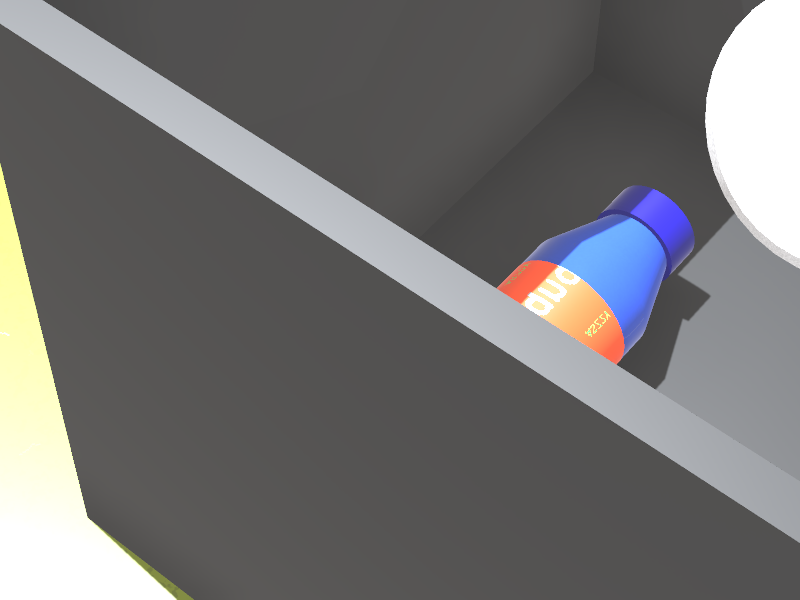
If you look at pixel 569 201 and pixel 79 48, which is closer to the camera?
pixel 79 48

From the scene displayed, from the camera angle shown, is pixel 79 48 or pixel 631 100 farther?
pixel 631 100

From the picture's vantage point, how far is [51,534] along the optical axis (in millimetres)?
596

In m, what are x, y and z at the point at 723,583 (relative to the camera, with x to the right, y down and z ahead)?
(0.061, 0.054, 0.369)

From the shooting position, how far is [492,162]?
0.679 m

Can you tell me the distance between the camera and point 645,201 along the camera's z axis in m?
0.624

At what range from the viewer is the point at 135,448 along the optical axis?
532 millimetres

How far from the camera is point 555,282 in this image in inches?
23.46

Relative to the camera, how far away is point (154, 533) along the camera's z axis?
0.568 metres

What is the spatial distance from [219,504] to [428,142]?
0.163 meters

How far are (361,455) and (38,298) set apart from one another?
0.379ft

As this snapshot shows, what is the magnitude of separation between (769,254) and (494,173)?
99 mm

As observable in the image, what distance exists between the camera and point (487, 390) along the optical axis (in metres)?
0.381

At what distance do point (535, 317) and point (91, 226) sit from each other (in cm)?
13.1

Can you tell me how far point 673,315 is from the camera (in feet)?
2.109

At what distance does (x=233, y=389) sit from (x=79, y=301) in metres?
0.054

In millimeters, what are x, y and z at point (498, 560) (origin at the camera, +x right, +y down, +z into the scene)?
(22, 57, 427)

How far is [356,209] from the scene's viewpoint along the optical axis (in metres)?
0.388

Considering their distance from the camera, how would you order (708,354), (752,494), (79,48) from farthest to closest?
1. (708,354)
2. (79,48)
3. (752,494)

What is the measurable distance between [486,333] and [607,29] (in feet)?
1.116

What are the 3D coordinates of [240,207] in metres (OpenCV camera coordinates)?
(-0.033, -0.019, 0.400)

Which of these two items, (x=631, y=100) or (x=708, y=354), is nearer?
(x=708, y=354)

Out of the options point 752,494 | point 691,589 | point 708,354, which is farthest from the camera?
point 708,354
